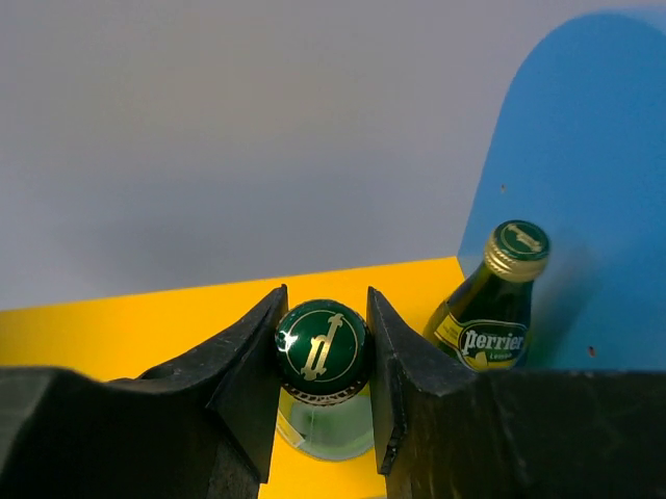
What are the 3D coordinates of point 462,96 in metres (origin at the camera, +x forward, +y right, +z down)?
(0.289, 0.086, -0.108)

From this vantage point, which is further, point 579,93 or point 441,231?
point 441,231

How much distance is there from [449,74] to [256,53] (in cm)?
12.8

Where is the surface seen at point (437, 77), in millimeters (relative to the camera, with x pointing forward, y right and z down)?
(278, 66, -116)

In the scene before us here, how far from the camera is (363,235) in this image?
388mm

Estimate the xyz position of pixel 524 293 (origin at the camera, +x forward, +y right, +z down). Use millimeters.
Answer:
(205, 92, 23)

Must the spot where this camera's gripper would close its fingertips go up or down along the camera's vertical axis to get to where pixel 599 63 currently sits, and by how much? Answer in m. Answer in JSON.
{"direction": "up", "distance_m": 0.102}

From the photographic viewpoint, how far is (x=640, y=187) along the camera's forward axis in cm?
17.0

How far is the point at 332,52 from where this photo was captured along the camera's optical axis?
0.26 metres

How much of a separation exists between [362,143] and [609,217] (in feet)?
0.58

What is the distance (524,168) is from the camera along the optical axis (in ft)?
0.87

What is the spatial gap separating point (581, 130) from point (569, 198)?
0.04 meters

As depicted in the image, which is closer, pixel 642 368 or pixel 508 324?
pixel 642 368

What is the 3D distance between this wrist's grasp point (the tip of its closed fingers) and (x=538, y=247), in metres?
0.10

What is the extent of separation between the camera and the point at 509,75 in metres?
0.28

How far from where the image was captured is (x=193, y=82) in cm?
26.8

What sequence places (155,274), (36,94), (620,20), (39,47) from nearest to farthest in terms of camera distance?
(620,20) → (39,47) → (36,94) → (155,274)

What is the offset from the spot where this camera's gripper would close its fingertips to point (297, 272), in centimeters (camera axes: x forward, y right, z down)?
(26.7, -4.0, 0.7)

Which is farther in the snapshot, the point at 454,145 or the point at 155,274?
the point at 155,274

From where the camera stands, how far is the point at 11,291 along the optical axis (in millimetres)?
416

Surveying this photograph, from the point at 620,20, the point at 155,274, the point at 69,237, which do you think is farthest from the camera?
the point at 155,274

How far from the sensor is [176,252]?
39.0 centimetres

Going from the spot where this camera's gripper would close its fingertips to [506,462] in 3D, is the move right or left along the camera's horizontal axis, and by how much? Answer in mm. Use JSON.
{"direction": "right", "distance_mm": 17}

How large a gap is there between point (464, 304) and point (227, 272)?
26.2 centimetres

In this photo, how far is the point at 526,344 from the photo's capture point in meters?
0.23

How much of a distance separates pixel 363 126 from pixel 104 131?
0.19 meters

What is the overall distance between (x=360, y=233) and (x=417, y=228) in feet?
0.18
